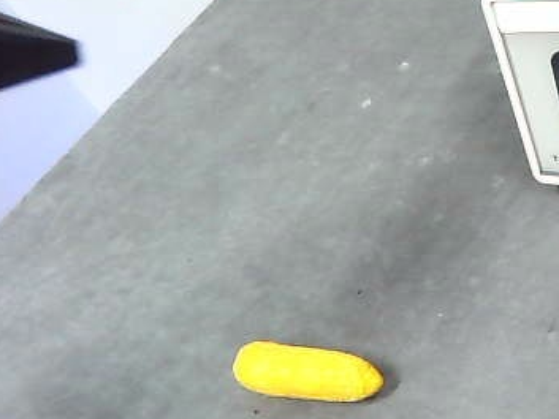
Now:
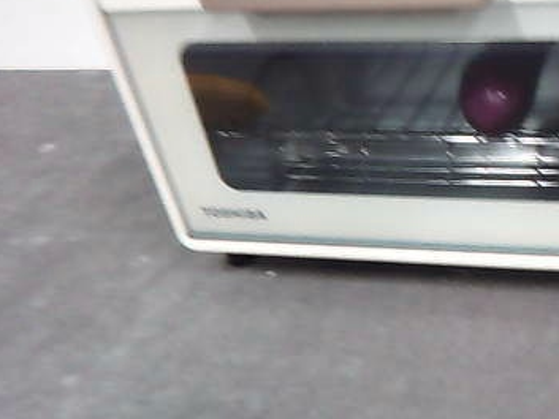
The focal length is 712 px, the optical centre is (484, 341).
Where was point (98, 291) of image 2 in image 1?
[476, 209]
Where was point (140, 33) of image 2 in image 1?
[523, 43]
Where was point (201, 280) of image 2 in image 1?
[545, 202]
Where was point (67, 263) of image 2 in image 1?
[448, 183]
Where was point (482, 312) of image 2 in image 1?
out of view
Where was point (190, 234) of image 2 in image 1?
[542, 172]
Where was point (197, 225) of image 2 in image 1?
[547, 166]
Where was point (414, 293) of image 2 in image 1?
out of view
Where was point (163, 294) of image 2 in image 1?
[521, 214]
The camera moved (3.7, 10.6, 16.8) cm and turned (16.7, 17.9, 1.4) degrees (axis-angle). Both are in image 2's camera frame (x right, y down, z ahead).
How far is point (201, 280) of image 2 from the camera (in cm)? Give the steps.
In image 1: (545, 202)
Lens distortion: small
Without the rotation = (545, 202) rotated by (-16.7, -17.9, -1.4) degrees = (318, 414)
Parallax in y = 414 - 280 = 134 px
Pixels from centre = 414 - 341 = 73 px
Depth = (focal length * move down - pixels from centre * move ahead) / parallax = (712 * 10.6 - 73 * 16.8) / 134 = (7547.2 - 1226.4) / 134 = 6320.8 / 134 = 47.2 cm
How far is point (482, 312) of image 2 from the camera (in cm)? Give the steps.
In image 1: out of view, so can't triangulate
Depth by eye: about 43.0 cm
